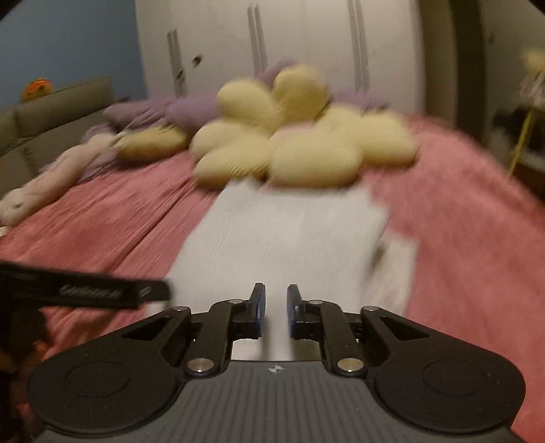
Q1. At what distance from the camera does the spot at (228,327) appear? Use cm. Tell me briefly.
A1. About 7.9 centimeters from the camera.

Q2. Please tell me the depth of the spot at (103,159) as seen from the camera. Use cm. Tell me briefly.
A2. 75.4 centimeters, roughly.

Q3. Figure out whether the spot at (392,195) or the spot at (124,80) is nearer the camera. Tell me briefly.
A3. The spot at (392,195) is the nearer one.

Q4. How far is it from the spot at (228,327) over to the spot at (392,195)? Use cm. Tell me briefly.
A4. Estimated: 30.6 centimeters.

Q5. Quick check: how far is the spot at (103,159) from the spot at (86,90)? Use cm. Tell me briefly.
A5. About 104.7 centimeters.

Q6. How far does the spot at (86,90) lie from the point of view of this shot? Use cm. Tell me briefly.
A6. The spot at (86,90) sits about 116.6 centimeters away.

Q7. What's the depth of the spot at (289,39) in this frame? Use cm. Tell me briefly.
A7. It's 153.7 centimeters away.

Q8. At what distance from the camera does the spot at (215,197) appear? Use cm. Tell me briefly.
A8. Looks like 41.6 centimeters.

